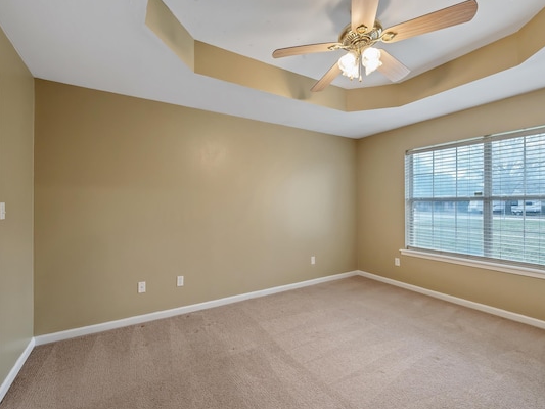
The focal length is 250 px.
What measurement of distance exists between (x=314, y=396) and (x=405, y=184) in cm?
318

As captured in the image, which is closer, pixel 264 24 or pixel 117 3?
pixel 117 3

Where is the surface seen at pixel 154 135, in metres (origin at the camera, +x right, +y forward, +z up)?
(-1.30, 2.68, 0.75)

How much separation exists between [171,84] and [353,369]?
9.56ft

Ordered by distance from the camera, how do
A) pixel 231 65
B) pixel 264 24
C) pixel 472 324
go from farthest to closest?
pixel 472 324 → pixel 231 65 → pixel 264 24

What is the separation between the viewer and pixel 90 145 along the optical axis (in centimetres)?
236

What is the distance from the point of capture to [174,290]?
2.79m

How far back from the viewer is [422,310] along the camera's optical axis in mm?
3059

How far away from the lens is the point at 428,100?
2877 mm

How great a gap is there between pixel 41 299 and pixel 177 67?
2386mm

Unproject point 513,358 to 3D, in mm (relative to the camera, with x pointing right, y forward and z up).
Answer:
(1977, 2151, -1271)

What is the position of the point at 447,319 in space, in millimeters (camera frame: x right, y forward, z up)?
(1906, 2831, -1266)

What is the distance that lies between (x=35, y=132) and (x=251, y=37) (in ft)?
6.86

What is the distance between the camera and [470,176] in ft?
10.6

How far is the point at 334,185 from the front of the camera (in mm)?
4268

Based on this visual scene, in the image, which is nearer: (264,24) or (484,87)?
(264,24)

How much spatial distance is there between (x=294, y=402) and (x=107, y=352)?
1.64m

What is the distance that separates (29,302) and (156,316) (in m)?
1.11

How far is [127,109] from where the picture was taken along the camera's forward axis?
2534mm

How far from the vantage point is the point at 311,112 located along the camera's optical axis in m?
3.16

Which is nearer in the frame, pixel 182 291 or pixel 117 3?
pixel 117 3

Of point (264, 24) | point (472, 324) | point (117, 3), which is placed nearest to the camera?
point (117, 3)

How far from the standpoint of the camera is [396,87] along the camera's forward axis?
2.99 metres
